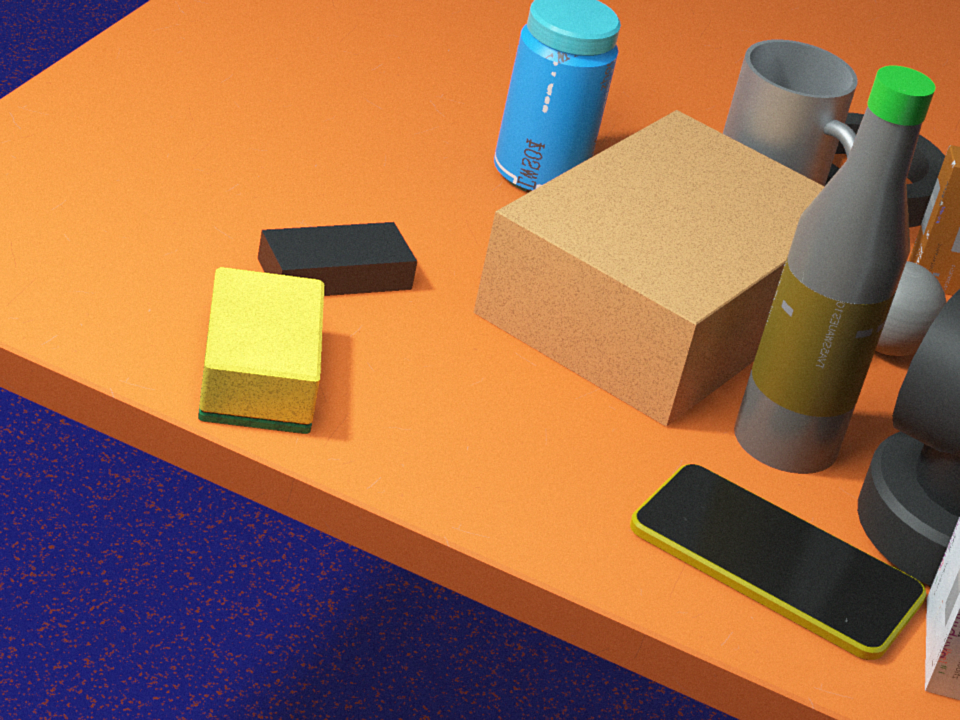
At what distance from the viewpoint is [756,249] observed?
125.4cm

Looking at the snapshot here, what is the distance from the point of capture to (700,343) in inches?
47.30

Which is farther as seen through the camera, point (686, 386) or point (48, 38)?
point (48, 38)

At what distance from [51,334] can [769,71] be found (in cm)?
49.0

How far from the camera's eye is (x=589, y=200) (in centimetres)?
126.4

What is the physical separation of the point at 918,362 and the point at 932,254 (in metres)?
0.275

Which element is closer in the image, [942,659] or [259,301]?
[942,659]

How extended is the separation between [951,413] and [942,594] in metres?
0.091

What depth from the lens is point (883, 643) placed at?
3.599ft

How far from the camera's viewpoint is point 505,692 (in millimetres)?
2214

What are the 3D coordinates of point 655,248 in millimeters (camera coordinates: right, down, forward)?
(98, -62, 1235)

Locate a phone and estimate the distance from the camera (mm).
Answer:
(779,560), 1134 mm

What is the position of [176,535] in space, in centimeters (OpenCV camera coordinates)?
(-31.8, 18.4, 231.4)

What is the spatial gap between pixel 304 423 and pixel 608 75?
1.102 feet

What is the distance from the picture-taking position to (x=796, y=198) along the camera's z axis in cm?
130.9

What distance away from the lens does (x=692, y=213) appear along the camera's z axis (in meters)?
1.273

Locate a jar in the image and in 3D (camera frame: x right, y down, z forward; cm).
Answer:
[557, 90], at (4.7, -16.5, 134.7)

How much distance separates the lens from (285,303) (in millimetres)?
1187

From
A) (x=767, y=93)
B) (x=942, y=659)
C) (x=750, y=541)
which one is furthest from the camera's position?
(x=767, y=93)
